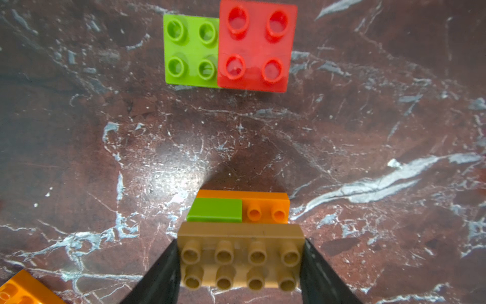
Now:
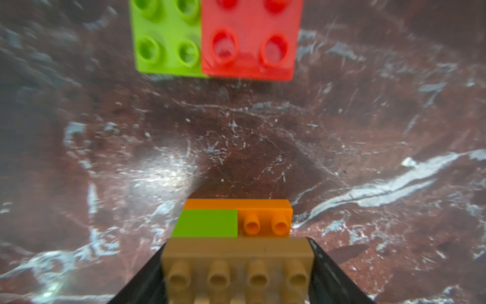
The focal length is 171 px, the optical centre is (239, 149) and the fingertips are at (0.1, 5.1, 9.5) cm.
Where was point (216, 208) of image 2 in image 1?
[223, 197]
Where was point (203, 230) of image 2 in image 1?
[212, 214]
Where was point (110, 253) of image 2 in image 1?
[131, 236]
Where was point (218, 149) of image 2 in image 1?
[227, 147]
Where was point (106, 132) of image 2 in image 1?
[136, 131]
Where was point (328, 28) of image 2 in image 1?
[319, 50]
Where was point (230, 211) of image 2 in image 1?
[236, 200]
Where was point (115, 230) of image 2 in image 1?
[136, 215]
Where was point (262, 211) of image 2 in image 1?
[263, 201]
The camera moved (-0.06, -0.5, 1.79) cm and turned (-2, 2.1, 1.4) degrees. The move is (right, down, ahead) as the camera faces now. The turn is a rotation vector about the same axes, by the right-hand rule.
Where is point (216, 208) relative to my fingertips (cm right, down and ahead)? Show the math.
Match in image 1: (223, 197)
Lens distortion: small
Corrected for the turn = (223, 197) rotated by (2, -2.1, -1.4) degrees = (218, 191)
Shift in y = 191 − 208 = -17 px
Pixels from centre = 191 − 149 = 42 px
Depth = (focal length × move down − pixels from centre × move ahead) / shift = (171 × (-0.5) − 42 × 1.79) / (-17) = (-85.5 − 75.18) / (-17) = -160.68 / (-17) = 9.5 cm
Right of the camera ≈ -1.3 cm
Down from the camera ≈ 3.0 cm
From the fingertips = (right, down, depth) − fingertips = (-1.3, 3.0, 9.5) − (0.1, 5.1, 9.5) = (-1.4, -2.1, 0.0) cm
Between the fingers? no
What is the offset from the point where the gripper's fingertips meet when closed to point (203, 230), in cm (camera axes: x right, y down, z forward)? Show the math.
Match in image 1: (212, 214)
Lens distortion: small
Corrected for the turn = (212, 214) rotated by (2, -2.1, -1.4) degrees = (207, 208)
Shift in y = 208 − 230 = -22 px
Pixels from centre = 208 − 149 = 59 px
Depth = (focal length × move down − pixels from centre × move ahead) / shift = (171 × (-0.5) − 59 × 1.79) / (-22) = (-85.5 − 105.61) / (-22) = -191.11 / (-22) = 8.7 cm
Right of the camera ≈ -1.8 cm
Down from the camera ≈ 3.9 cm
From the fingertips = (right, down, depth) − fingertips = (-1.8, 3.9, 8.7) − (0.1, 5.1, 9.5) = (-1.9, -1.2, -0.8) cm
Between the fingers? maybe
